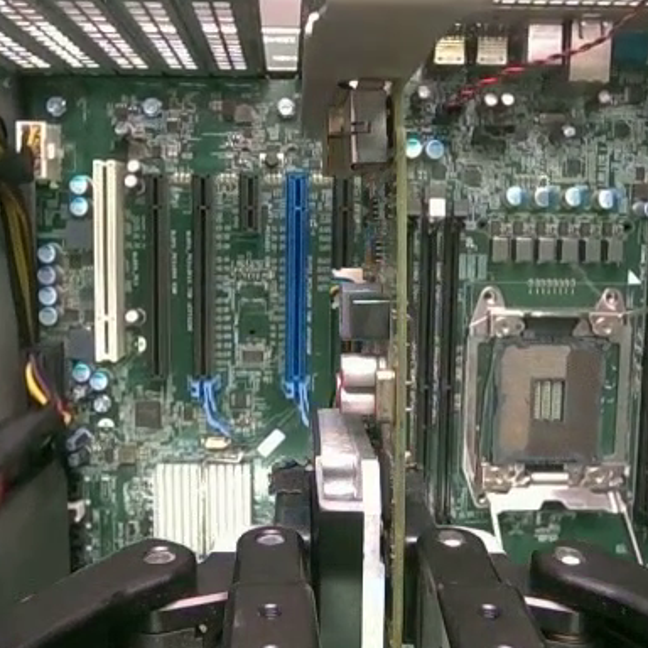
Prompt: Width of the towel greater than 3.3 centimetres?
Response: No towel in this image.

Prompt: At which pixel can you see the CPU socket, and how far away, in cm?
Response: 547,390, 30.6 centimetres

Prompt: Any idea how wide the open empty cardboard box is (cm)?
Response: No open empty cardboard box in view.

